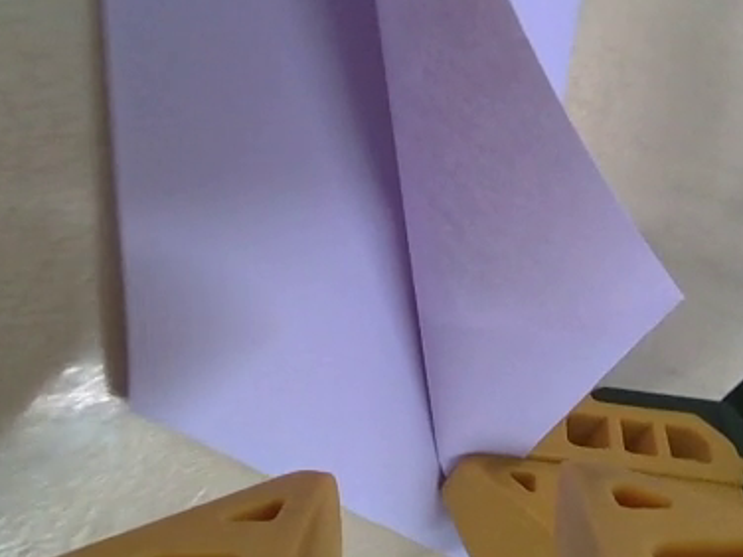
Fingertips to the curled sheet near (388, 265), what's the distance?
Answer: 51 mm from the fingertips.
